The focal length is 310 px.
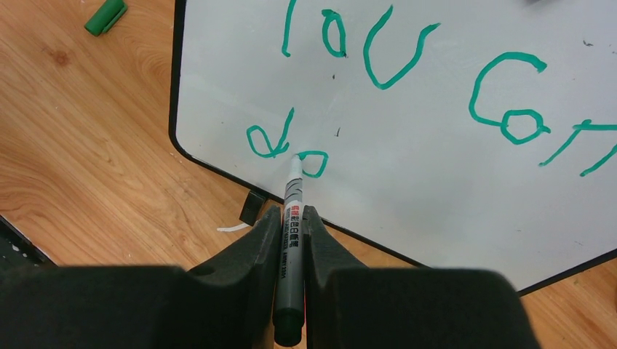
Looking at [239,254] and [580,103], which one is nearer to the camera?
[239,254]

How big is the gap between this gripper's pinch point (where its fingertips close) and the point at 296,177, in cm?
3.5

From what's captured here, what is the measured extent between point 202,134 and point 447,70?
6.24 inches

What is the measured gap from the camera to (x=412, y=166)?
19.0cm

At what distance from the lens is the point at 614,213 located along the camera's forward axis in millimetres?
174

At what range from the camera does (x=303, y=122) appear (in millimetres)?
191

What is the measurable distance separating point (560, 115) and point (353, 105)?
0.10 m

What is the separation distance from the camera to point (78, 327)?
0.03 m

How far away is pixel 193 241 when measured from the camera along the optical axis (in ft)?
0.83

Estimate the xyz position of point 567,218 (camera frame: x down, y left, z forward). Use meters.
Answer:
(0.027, -0.156, 0.184)

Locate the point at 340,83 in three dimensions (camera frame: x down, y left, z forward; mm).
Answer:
(-48, -19, 168)

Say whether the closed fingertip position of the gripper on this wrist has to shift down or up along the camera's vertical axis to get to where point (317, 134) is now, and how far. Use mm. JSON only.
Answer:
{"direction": "up", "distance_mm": 43}

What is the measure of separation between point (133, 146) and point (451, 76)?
24.2 centimetres

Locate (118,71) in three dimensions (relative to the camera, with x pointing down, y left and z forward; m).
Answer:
(-0.088, 0.163, 0.270)

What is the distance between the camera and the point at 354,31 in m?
0.15

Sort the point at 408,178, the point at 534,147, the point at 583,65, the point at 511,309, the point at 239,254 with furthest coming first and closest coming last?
the point at 408,178
the point at 534,147
the point at 583,65
the point at 239,254
the point at 511,309

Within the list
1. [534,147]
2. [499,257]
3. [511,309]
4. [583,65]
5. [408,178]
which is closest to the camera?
[511,309]

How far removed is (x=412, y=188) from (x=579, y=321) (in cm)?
24.3

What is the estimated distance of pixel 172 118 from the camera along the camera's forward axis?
21.6 cm

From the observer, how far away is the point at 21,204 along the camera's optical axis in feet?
0.78

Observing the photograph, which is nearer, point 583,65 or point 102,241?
point 583,65

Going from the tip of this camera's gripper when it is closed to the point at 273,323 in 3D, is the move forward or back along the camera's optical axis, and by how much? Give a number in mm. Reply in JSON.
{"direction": "back", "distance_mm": 56}

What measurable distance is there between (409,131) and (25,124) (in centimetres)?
29.4

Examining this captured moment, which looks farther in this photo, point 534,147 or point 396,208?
point 396,208

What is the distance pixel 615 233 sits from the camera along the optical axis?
18.2cm

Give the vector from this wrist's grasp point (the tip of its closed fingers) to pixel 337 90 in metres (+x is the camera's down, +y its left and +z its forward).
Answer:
(-0.065, -0.023, 0.022)

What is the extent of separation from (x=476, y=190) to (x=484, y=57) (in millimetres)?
82
